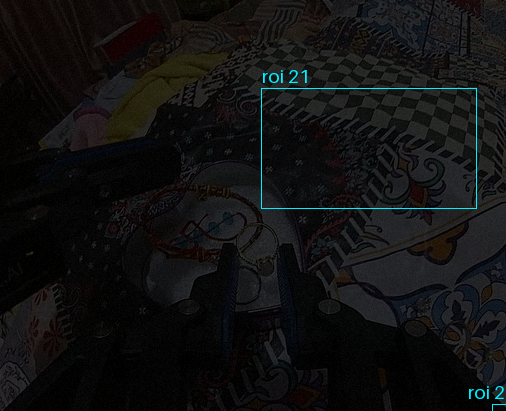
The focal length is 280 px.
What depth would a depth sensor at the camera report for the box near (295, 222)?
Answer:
6.1 in
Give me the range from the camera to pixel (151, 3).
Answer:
50.0 in
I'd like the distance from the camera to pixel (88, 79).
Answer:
50.8 in
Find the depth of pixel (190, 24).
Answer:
31.1 in
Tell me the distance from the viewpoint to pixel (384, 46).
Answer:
14.3 in
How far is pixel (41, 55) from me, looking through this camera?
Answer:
41.1 in
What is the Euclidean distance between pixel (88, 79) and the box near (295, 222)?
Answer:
65.0 in
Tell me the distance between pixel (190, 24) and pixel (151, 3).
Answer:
33.4 in
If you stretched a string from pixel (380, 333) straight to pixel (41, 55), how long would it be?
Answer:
68.5 in
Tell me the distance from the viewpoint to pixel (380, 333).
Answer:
2.8 in
